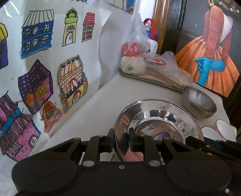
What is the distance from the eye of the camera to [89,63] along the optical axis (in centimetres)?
23.7

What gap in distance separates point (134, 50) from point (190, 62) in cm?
54.0

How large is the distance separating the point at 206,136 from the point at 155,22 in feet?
1.692

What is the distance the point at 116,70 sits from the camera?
0.408m

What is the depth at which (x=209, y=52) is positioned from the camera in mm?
553

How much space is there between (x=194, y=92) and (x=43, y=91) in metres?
0.394

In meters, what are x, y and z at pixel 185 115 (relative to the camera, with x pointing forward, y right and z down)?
(0.193, 0.123, 0.023)

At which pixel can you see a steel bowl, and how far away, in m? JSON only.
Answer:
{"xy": [198, 102], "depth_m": 0.299}

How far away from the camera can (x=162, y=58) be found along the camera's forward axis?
0.400 metres

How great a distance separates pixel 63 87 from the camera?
0.607 ft

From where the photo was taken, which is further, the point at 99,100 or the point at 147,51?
the point at 147,51

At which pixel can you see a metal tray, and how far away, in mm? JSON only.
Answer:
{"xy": [165, 85], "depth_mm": 380}

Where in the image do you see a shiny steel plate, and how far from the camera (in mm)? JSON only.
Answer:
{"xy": [158, 117], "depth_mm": 205}

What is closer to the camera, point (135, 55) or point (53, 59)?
point (53, 59)

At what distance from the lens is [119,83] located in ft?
1.189

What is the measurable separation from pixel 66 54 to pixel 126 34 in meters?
0.312

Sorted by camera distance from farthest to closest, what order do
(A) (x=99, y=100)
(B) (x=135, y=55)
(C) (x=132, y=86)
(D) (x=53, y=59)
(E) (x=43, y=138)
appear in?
(B) (x=135, y=55) > (C) (x=132, y=86) > (A) (x=99, y=100) > (E) (x=43, y=138) > (D) (x=53, y=59)

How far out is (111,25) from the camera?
0.265 m

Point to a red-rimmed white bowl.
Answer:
(224, 129)

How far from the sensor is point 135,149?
0.324 feet

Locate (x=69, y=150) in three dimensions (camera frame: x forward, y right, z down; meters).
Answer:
(0.071, -0.037, 0.034)
